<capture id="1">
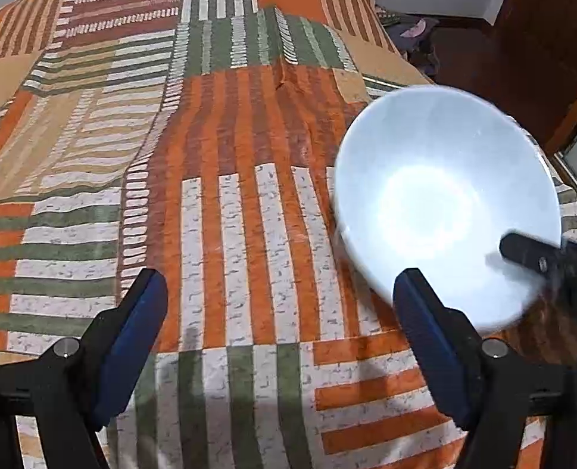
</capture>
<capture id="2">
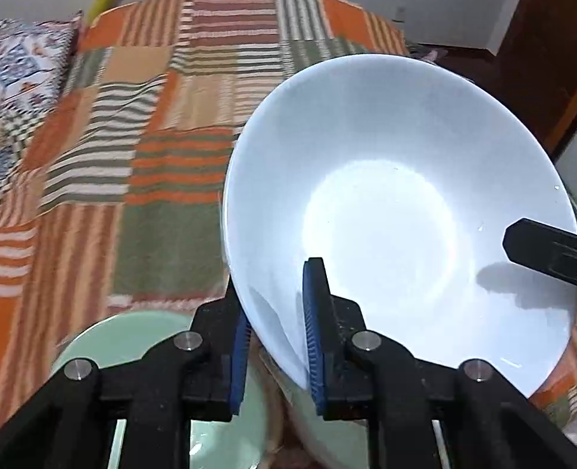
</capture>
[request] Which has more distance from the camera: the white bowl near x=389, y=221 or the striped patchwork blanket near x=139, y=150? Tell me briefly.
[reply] The striped patchwork blanket is more distant.
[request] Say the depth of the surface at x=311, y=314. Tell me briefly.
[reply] Estimated at 97 mm.
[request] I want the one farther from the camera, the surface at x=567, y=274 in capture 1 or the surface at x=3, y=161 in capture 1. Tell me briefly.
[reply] It would be the surface at x=3, y=161 in capture 1.
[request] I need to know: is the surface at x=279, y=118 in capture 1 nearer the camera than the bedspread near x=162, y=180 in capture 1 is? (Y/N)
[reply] N
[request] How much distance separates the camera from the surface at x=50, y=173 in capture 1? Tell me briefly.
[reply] The camera is 235 mm from the surface at x=50, y=173 in capture 1.
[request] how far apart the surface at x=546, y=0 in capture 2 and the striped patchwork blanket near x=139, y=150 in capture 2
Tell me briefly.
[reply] Somewhere around 2285 mm.
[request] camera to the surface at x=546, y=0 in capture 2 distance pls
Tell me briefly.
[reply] The depth is 1387 mm.
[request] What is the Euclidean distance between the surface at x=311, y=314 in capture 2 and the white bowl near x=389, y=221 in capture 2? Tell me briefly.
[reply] About 74 mm, straight-line.
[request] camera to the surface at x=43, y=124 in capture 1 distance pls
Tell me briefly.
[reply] Maybe 298 mm.
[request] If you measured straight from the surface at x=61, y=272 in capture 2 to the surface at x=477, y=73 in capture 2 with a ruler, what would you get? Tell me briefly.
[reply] Around 2379 mm.
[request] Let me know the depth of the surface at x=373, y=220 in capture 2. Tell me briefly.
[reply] About 154 mm.
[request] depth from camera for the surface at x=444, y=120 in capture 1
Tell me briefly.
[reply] Depth: 209 mm.
